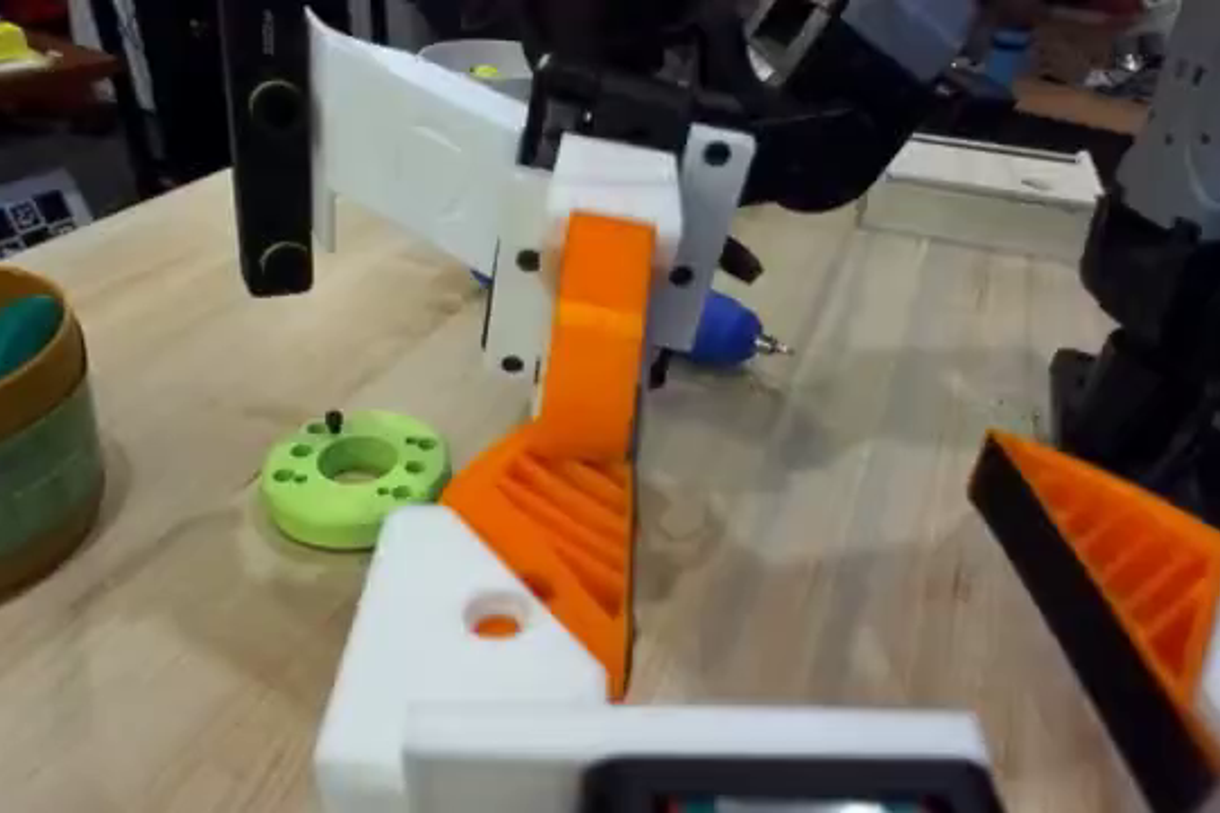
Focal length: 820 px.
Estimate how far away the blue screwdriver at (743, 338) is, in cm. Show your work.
Physical size ≈ 3.5 cm
Edge pixels: (729, 367), (755, 314)
Size in the image = sqrt((755 - 729)^2 + (367 - 314)^2) = 59 px
Distance = focal length * physical size / size in the image = 820 * 3.5 / 59 = 48.6 cm
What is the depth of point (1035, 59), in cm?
184.7
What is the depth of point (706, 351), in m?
0.506
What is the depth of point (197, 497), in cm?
40.2
